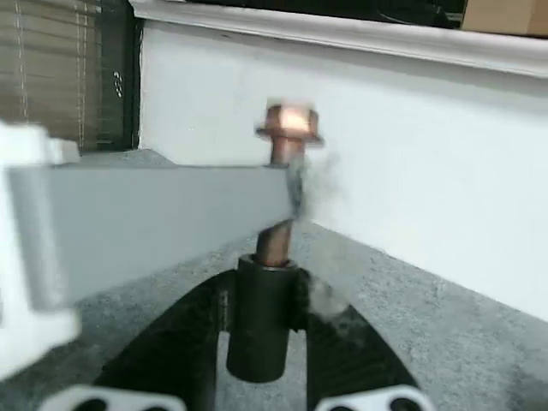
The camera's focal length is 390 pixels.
the black sleeve @ column 259, row 347 observed depth (inches) = 4.8
the spot at pixel column 506, row 324 distance from viewpoint (inches) = 15.3
straight-line distance the black sleeve @ column 259, row 347 to the spot at pixel column 29, row 32 (inches) = 25.2
farther one between the spot at pixel column 248, row 76 and the spot at pixel column 144, row 377 = spot at pixel column 248, row 76
straight-line distance the spot at pixel column 16, row 97 to the spot at pixel column 248, row 76 (inches) = 13.8
estimated 3D distance, the spot at pixel column 144, row 377 to the spot at pixel column 506, row 324 (inches) = 16.1
farther of the spot at pixel column 438, row 312 and the spot at pixel column 16, row 97 = spot at pixel column 16, row 97
nearer of the spot at pixel column 29, row 32 and the spot at pixel column 489, row 58 = spot at pixel column 489, row 58
